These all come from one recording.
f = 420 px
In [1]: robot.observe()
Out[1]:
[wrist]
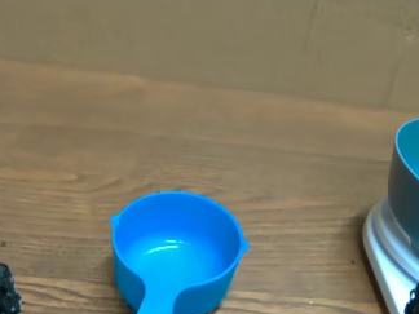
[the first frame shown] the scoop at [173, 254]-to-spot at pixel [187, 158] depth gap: 12.8 cm.
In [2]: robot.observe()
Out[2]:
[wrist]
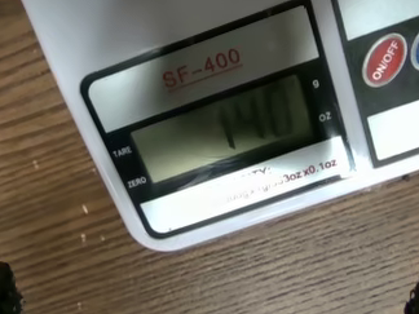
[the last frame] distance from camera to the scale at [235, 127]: 12.3 cm.
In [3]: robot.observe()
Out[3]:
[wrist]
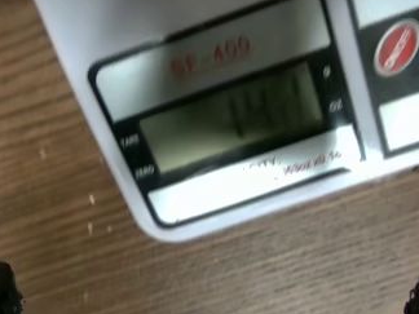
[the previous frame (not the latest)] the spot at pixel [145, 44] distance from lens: 11.4 cm.
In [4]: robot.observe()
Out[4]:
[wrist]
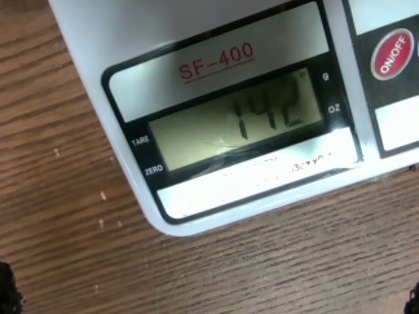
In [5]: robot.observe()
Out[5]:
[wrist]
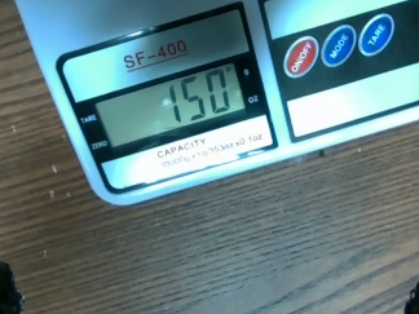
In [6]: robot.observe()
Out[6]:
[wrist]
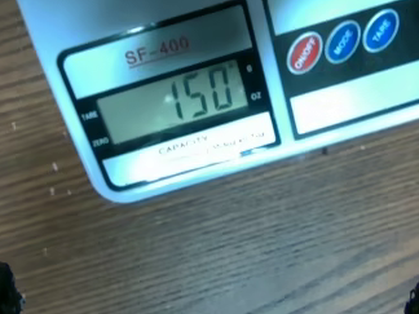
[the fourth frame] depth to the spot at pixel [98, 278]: 16.7 cm.
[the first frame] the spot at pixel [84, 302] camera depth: 28.5 cm.
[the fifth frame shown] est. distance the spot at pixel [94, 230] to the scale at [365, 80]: 12.8 cm.
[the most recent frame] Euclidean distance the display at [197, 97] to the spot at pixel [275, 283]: 9.6 cm.
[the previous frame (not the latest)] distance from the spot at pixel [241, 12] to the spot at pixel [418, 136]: 9.7 cm.
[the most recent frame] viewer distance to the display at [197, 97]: 15.3 cm.
